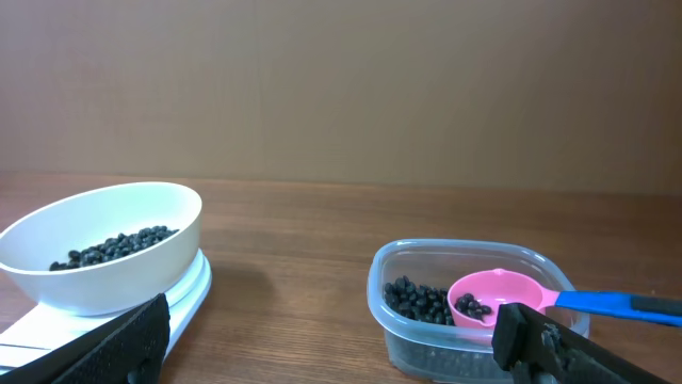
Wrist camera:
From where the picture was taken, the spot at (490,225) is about 49.6 cm away.
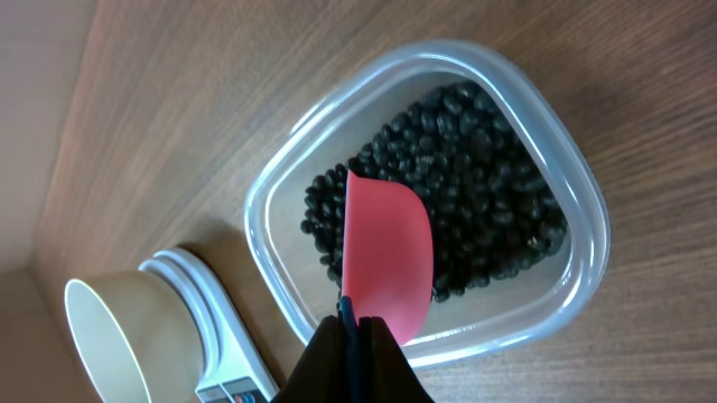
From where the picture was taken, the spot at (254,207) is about 19.5 cm away.
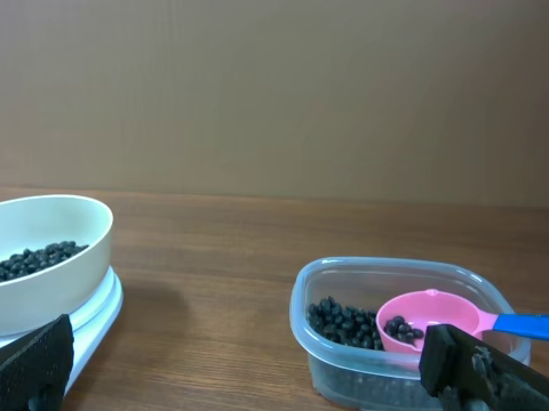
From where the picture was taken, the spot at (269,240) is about 50.6 cm away.
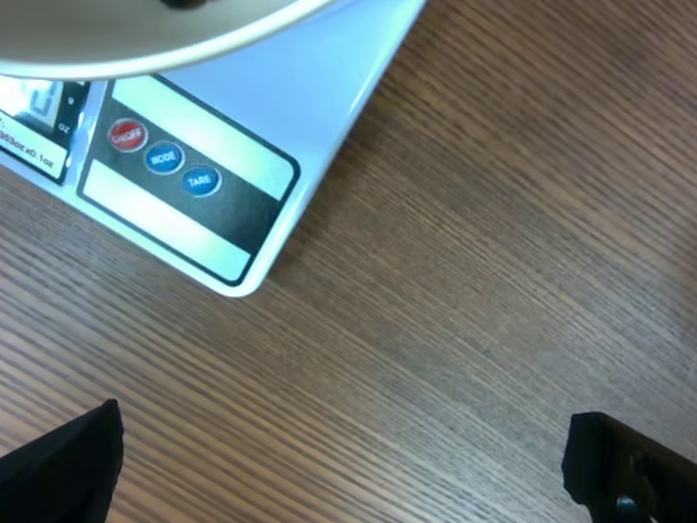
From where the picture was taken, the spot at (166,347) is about 20.6 cm away.
